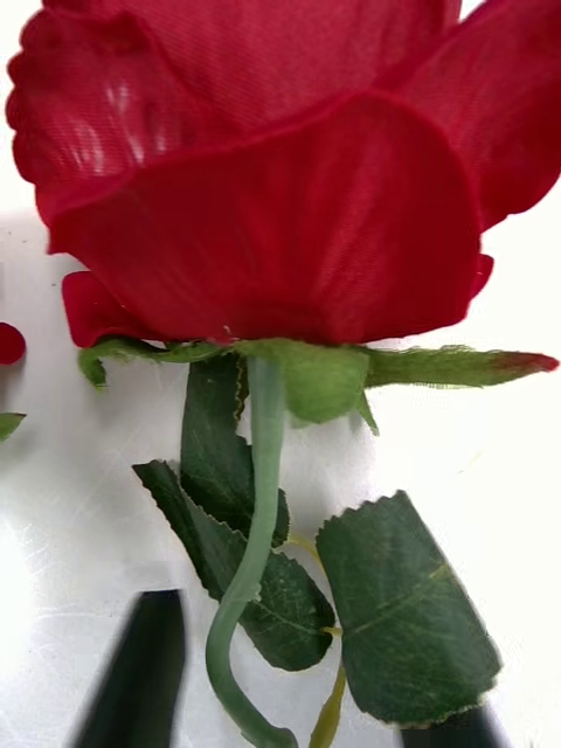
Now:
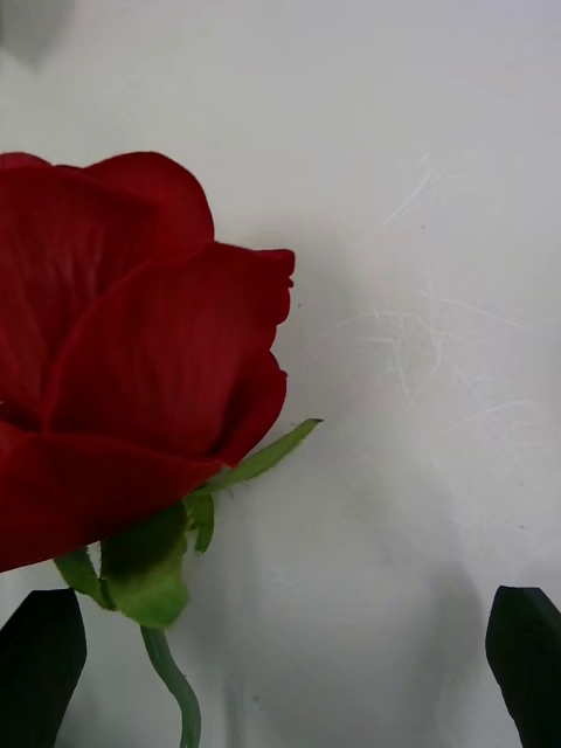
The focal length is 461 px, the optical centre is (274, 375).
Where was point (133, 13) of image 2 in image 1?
out of view
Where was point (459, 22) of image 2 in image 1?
out of view
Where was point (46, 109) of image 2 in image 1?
out of view
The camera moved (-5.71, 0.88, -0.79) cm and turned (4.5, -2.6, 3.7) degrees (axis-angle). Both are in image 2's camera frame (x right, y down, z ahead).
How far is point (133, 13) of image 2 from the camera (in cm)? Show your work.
Match in image 1: out of view, so can't triangulate
Depth ≈ 13.3 cm
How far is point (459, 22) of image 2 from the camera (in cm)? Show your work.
Match in image 1: out of view, so can't triangulate
Depth ≈ 12.2 cm
